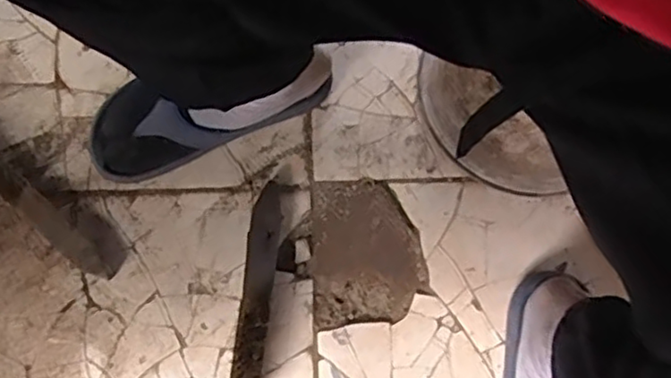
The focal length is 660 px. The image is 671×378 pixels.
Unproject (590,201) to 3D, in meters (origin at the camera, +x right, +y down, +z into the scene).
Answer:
(0.160, 0.008, 0.427)

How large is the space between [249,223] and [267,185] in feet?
0.14

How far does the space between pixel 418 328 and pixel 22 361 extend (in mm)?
392

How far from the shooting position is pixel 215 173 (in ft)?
2.19

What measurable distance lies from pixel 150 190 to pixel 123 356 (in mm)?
168

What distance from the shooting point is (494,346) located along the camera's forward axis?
65.1cm

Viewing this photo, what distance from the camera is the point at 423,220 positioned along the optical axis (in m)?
0.67

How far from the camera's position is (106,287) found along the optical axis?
64.3 centimetres

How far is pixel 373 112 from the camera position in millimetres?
686

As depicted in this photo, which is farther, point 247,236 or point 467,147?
point 247,236

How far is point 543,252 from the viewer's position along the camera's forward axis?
666 mm

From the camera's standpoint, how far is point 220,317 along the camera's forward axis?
25.41 inches

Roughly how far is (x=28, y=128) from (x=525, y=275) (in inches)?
21.00

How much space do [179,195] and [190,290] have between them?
0.10 metres

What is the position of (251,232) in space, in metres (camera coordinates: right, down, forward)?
(-0.084, 0.044, 0.655)

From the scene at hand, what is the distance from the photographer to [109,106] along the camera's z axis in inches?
25.62

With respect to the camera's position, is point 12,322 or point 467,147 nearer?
point 467,147

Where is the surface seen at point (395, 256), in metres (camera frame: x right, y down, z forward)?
(0.061, 0.069, 0.671)

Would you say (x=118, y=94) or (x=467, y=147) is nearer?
(x=467, y=147)

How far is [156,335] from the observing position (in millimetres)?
638

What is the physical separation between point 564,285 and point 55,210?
49.0 centimetres
